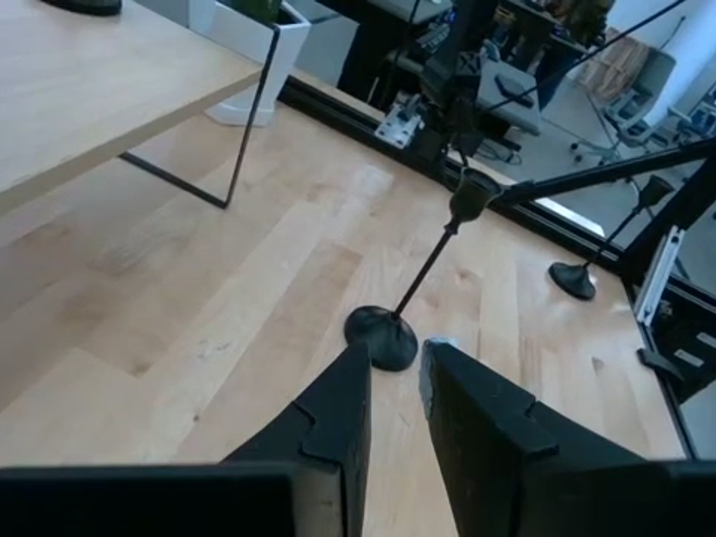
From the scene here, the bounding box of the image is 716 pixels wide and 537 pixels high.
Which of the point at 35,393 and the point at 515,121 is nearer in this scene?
the point at 35,393

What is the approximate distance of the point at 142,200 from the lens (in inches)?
17.39

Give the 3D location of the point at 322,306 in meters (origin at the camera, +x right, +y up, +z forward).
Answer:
(-0.031, -0.034, 0.432)

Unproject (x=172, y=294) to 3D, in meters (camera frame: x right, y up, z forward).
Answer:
(-0.144, -0.020, 0.371)

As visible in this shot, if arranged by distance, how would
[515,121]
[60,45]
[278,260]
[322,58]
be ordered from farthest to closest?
[322,58]
[515,121]
[278,260]
[60,45]

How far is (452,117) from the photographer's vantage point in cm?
71.4

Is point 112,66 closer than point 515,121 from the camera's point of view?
Yes

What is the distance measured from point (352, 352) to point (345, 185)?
1.768ft

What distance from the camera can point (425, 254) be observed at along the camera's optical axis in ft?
1.884

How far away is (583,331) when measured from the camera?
585mm

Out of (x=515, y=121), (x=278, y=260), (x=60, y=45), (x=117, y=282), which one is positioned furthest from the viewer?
(x=515, y=121)

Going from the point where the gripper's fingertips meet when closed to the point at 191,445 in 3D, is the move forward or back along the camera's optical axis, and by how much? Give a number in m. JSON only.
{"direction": "forward", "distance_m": 0.179}

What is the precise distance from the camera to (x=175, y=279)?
0.384 metres

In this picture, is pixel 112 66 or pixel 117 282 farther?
pixel 117 282

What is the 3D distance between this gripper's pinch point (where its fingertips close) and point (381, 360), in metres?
0.296

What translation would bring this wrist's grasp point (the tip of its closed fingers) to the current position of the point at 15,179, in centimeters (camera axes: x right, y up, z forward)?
(-14.5, 5.6, 8.0)

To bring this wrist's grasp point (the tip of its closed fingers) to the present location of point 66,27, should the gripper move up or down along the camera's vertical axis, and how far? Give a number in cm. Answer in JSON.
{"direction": "up", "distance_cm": 17.7}

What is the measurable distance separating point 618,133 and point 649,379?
447.0 centimetres

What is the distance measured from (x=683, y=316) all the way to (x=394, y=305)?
55.4cm

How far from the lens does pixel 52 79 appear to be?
0.257m

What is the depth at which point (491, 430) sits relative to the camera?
68mm

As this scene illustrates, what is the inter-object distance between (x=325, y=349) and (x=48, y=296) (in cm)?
20.5

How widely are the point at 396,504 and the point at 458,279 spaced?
29.8cm

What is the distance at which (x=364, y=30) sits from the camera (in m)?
1.009

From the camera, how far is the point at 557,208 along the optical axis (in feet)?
2.816

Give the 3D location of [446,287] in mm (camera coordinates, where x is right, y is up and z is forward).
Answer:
(98, -21, 538)

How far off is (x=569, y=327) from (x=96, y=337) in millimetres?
499
